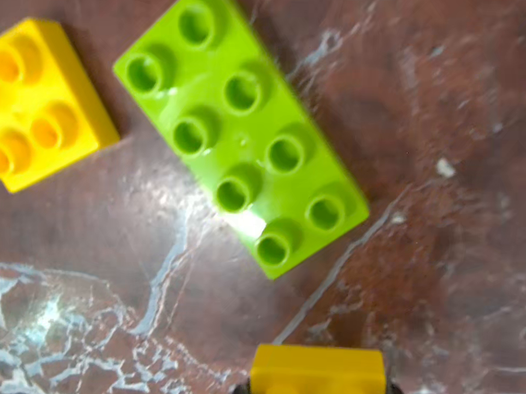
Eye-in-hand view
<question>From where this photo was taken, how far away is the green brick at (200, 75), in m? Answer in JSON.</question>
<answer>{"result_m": 0.085}</answer>
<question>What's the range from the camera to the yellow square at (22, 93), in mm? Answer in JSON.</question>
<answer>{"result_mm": 92}</answer>
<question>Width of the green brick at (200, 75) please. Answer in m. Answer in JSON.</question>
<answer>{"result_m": 0.031}</answer>
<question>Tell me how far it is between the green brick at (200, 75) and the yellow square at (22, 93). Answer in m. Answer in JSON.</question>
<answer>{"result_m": 0.047}</answer>
